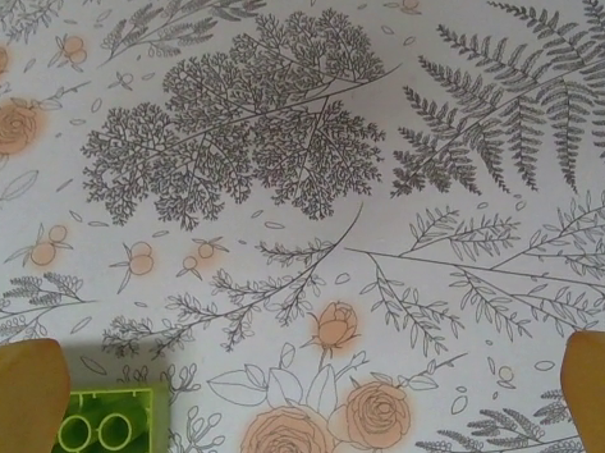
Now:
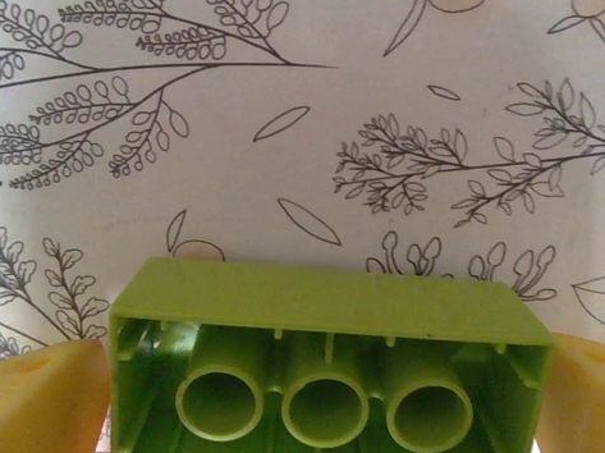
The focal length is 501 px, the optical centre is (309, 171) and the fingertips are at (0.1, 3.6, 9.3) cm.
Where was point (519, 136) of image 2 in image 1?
[172, 317]
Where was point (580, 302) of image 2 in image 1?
[212, 389]
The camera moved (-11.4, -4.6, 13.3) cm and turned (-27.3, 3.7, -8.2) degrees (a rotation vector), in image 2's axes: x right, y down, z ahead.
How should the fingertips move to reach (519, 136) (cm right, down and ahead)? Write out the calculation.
Same point in image 1: (172, 317)
Lens distortion: small
Corrected for the turn = (172, 317) rotated by (27.3, -3.7, 8.2) degrees = (136, 51)
Disparity in x = 136 − 519 = -383 px
Pixels from centre = 136 − 309 = -173 px
Depth = (focal length × move right − pixels from centre × move ahead) ÷ disparity = (501 × (-11.4) − (-173) × 13.3) ÷ (-383) = (-5711.4 − (-2300.9)) ÷ (-383) = -3410.5 ÷ (-383) = 8.9 cm
Right of the camera = (x − centre x) × depth ÷ focal length = (519 − 309) × 8.9 ÷ 501 = 3.7 cm
Down from the camera = (y − centre y) × depth ÷ focal length = (136 − 171) × 8.9 ÷ 501 = -0.6 cm
From the fingertips = (right, down, depth) − fingertips = (3.7, -0.6, 8.9) − (0.1, 3.6, 9.3) = (3.6, -4.2, -0.4) cm
If I closed now, would that point be between the fingertips? no
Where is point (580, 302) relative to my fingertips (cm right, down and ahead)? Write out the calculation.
Same point in image 1: (212, 389)
Lens distortion: small
Corrected for the turn = (212, 389) rotated by (27.3, -3.7, 8.2) degrees = (174, 123)
Disparity in x = 174 − 580 = -406 px
Pixels from centre = 174 − 309 = -135 px
Depth = (focal length × move right − pixels from centre × move ahead) ÷ disparity = (501 × (-11.4) − (-135) × 13.3) ÷ (-406) = (-5711.4 − (-1795.5)) ÷ (-406) = -3915.9 ÷ (-406) = 9.6 cm
Right of the camera = (x − centre x) × depth ÷ focal length = (580 − 309) × 9.6 ÷ 501 = 5.2 cm
Down from the camera = (y − centre y) × depth ÷ focal length = (302 − 171) × 9.6 ÷ 501 = 2.5 cm
From the fingertips = (right, down, depth) − fingertips = (5.2, 2.5, 9.6) − (0.1, 3.6, 9.3) = (5.1, -1.1, 0.3) cm
If I closed now, would that point be between the fingertips? no
